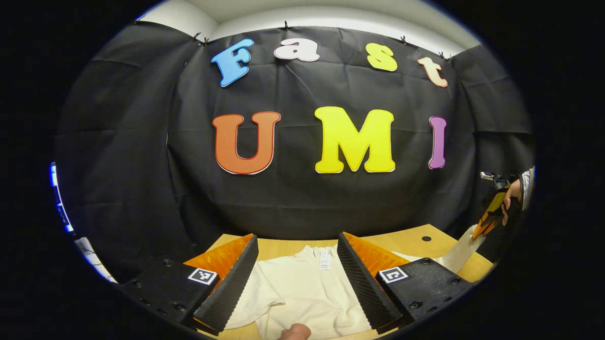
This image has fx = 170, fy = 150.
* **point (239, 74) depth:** 60 centimeters
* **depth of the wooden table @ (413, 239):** 54 centimeters
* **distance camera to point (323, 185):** 63 centimeters
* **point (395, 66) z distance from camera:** 56 centimeters
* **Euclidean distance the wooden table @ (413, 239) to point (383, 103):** 70 centimeters
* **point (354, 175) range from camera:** 62 centimeters
